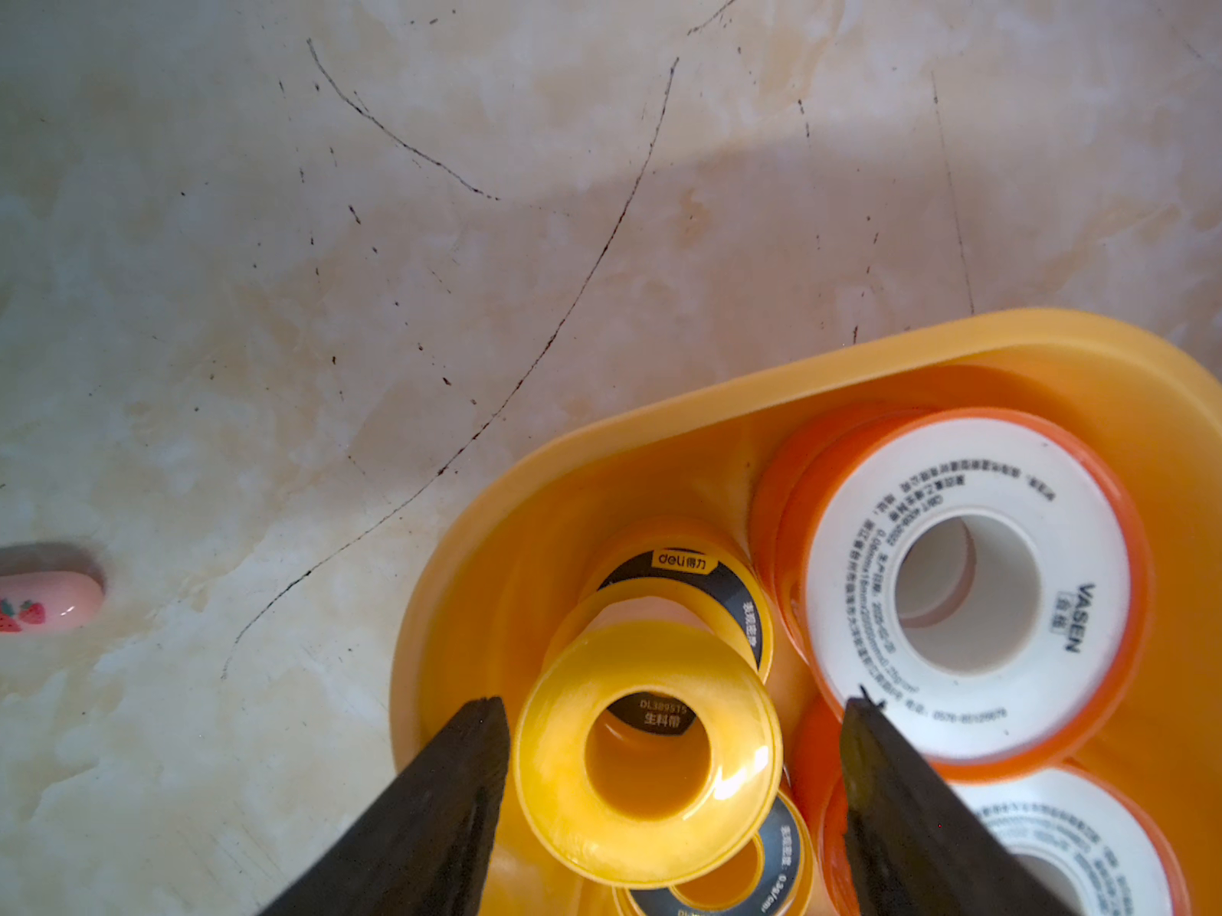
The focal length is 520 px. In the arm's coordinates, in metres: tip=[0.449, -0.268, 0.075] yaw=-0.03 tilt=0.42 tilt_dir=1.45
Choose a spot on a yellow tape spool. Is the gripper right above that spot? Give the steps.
Yellow tape spool: at (565, 763)
Where the gripper would land: (659, 707)
Gap right in the picture ≈ -0.019 m
Gap up in the picture ≈ -0.010 m
Picture right, in the arm's axes = (cos(yaw), sin(yaw)) = (cos(-0.03), sin(-0.03)) = (1.000, -0.030)
Picture up, in the arm's axes = (-sin(yaw), cos(yaw)) = (0.030, 1.000)
Move = gap right · picture right + gap up · picture up = -0.019 · (1.000, -0.030) + (-0.010) · (0.030, 1.000) = (-0.019, -0.009) m
New position = tip + move = (0.449, -0.268) + (-0.019, -0.009) = (0.430, -0.277) m
Distance to move = √((-0.019)² + (-0.009)²) = 0.021 m
Lined up (within 0.02 m)? 0.021 ≥ 0.02, so no
